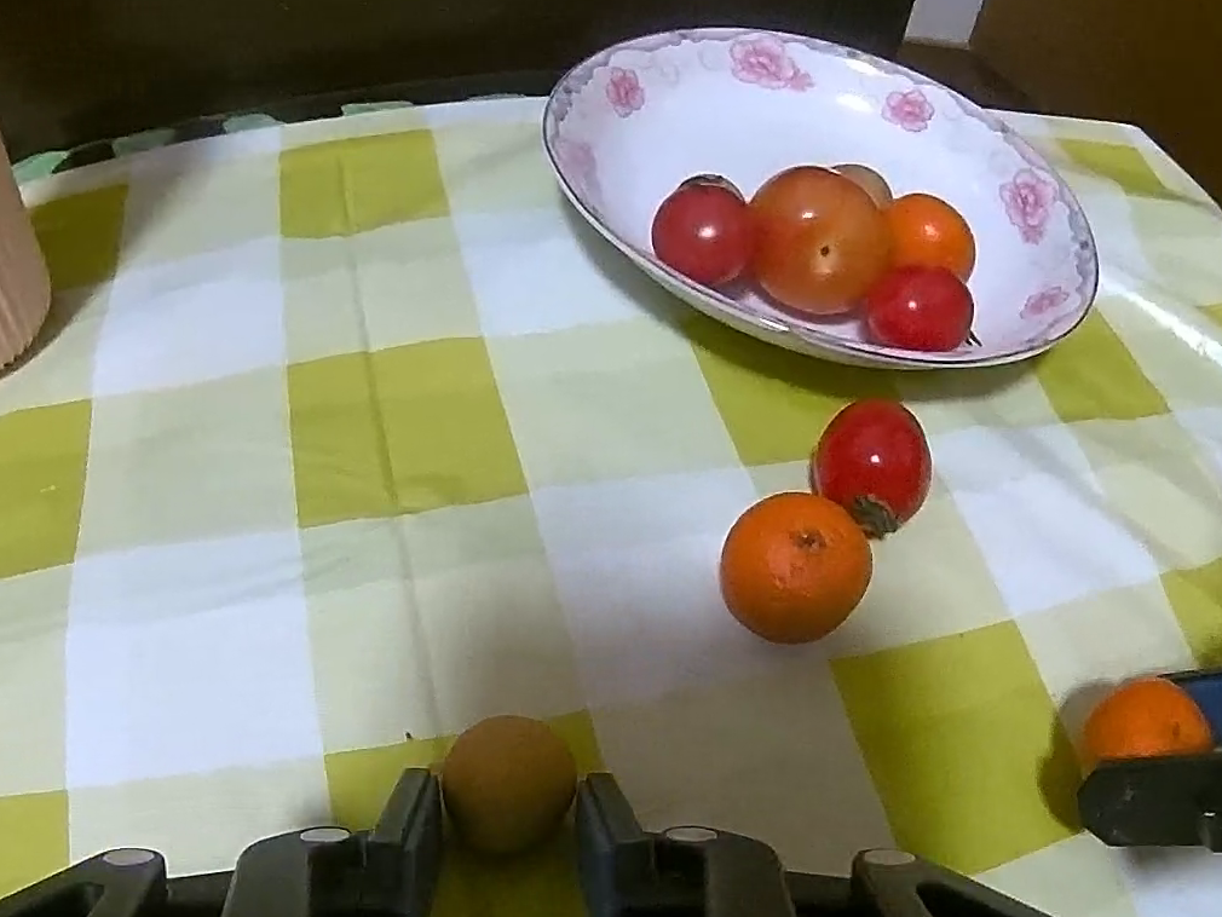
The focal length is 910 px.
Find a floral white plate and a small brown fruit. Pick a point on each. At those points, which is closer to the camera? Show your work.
Floral white plate: pixel (760, 85), depth ~ 30.2 cm
Small brown fruit: pixel (506, 782), depth ~ 16.1 cm
Compare the depths: 16.1 < 30.2
Closer: small brown fruit
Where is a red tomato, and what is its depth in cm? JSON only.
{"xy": [870, 453], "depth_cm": 20.2}
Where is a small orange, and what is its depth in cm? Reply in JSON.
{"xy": [929, 234], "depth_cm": 23.2}
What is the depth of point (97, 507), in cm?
21.2
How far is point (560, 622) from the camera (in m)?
0.20
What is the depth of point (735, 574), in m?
0.19
